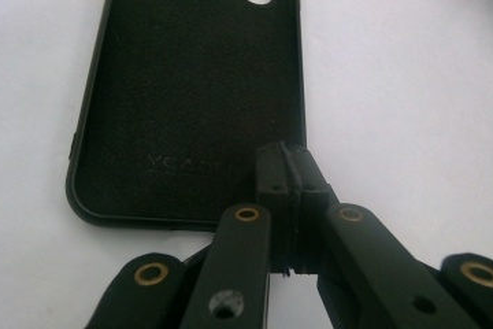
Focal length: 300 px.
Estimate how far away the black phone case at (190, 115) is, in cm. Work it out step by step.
True span ≈ 7.8 cm
Edges: (81, 115), (303, 115)
Span in pixels = 303 − 81 = 222 px
Depth = focal length × true span / span in pixels = 300 × 7.8 / 222 = 10.5 cm
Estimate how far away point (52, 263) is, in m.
0.086
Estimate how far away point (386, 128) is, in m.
0.146
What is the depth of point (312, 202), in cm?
7.7
